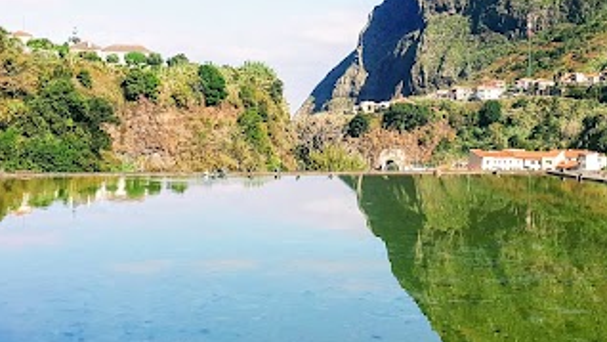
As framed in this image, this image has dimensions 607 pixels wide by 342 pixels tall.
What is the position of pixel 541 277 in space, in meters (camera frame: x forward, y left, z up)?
(24.08, -6.23, -2.81)

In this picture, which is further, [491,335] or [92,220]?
[92,220]

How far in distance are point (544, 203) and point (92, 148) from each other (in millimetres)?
37212

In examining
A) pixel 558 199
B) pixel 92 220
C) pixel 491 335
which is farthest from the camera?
pixel 558 199

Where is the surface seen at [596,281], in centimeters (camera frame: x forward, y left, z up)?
(2345, -751, -285)

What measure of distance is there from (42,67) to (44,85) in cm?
326

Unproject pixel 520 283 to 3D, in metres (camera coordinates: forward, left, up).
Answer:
(23.15, -5.45, -2.83)

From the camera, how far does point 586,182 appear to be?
7303cm

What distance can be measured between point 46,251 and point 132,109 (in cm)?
5398

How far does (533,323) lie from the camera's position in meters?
18.0

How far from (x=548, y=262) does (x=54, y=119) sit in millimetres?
50592

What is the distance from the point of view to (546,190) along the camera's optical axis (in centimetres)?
6298

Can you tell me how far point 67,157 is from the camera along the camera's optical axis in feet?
222

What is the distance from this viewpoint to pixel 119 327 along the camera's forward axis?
17832mm

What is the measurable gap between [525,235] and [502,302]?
587 inches

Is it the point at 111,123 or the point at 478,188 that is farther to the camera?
the point at 111,123

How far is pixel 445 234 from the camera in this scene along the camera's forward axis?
35825 millimetres

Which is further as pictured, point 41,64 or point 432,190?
point 41,64

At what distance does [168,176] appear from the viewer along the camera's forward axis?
2798 inches

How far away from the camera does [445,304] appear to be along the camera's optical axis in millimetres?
20466

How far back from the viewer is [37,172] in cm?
6358

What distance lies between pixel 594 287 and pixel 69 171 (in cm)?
5071

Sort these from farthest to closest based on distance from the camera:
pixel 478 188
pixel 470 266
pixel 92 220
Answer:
pixel 478 188, pixel 92 220, pixel 470 266
